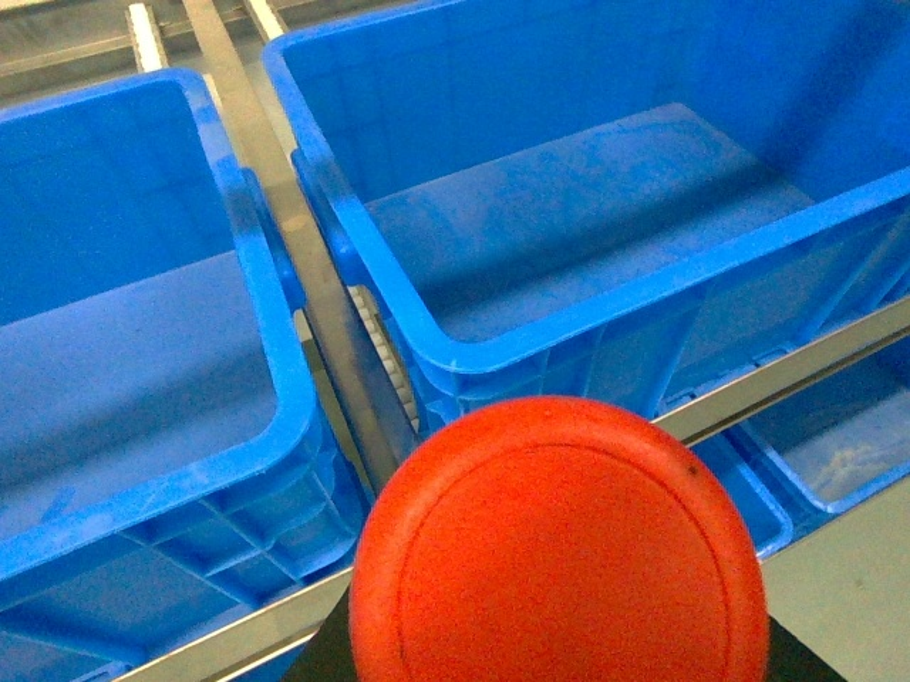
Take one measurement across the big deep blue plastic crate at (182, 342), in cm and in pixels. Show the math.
True size ≈ 35.3 cm
Opposite edges: (182, 71), (182, 642)
Apparent size = 642 - 71 = 571 px
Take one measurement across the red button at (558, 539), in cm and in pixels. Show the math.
True size ≈ 4.9 cm
Opposite edges: (361, 539), (750, 539)
Apparent size = 750 - 361 = 389 px
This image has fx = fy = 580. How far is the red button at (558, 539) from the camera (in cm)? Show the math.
Depth = focal length * true size / apparent size = 580 * 4.9 / 389 = 7.3 cm
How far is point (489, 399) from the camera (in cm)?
26.1
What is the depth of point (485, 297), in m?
0.472
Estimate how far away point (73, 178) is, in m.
0.402
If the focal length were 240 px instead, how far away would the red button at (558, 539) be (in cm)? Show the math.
Depth = focal length * true size / apparent size = 240 * 4.9 / 389 = 3.0 cm
